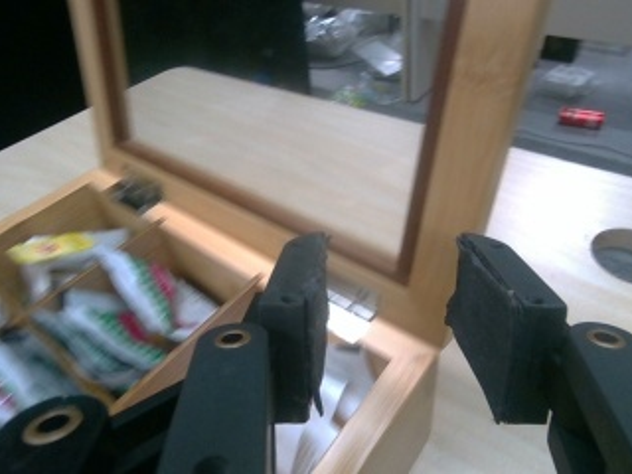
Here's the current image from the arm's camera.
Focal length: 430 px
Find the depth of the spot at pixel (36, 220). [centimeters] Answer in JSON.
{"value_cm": 24.1}
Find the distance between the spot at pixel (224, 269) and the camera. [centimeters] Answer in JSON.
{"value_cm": 19.8}
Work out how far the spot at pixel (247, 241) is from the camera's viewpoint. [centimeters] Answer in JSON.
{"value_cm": 19.8}
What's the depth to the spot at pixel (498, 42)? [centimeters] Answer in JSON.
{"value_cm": 10.4}
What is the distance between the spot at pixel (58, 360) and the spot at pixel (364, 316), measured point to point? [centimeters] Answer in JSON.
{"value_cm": 11.5}
